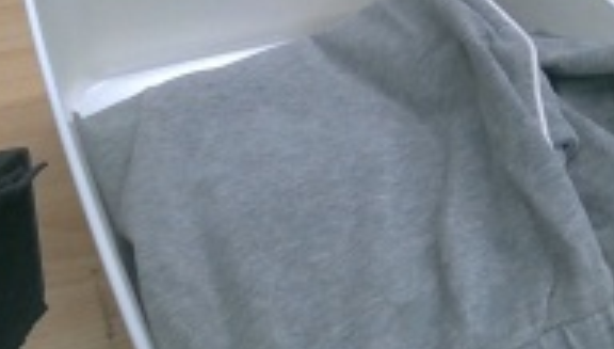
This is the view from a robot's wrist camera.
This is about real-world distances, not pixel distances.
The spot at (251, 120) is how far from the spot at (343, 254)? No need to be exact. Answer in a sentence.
The real-world distance between the spot at (343, 254) and the spot at (251, 120) is approximately 70 millimeters.
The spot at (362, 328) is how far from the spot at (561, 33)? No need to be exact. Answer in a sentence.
The real-world distance between the spot at (561, 33) and the spot at (362, 328) is approximately 148 millimeters.
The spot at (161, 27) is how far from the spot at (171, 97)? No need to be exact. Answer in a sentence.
The real-world distance between the spot at (171, 97) and the spot at (161, 27) is approximately 51 millimeters.
